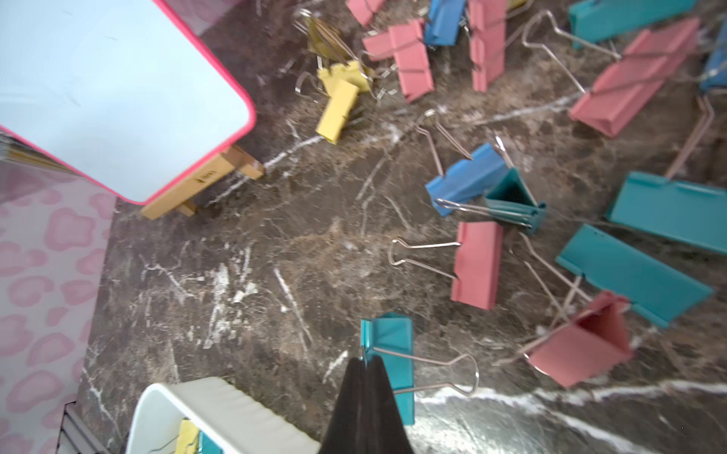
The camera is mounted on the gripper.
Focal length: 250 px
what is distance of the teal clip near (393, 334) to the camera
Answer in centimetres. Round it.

Around 12 cm

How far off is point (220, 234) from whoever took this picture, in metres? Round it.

Around 0.35 m

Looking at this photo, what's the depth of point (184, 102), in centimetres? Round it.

Around 25 cm

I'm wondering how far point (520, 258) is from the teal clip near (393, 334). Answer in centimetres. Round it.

Around 10 cm

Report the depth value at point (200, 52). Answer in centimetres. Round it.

Around 21 cm

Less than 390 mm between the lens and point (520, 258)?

Yes

